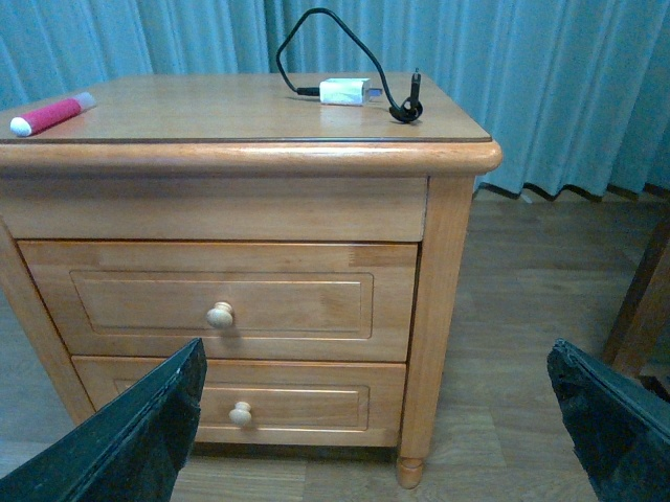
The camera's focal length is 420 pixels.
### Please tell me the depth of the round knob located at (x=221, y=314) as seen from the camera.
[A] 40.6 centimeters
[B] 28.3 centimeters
[A]

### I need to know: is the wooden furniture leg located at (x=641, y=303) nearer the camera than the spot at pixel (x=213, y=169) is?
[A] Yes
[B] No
[B]

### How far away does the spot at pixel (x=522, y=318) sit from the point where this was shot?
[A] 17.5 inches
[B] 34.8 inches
[B]

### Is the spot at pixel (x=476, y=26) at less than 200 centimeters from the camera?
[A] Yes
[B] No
[A]

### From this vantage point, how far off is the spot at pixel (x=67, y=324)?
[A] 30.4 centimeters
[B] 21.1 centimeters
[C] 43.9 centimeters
[C]

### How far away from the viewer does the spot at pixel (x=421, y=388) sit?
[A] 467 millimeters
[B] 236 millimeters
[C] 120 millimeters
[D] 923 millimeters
[A]

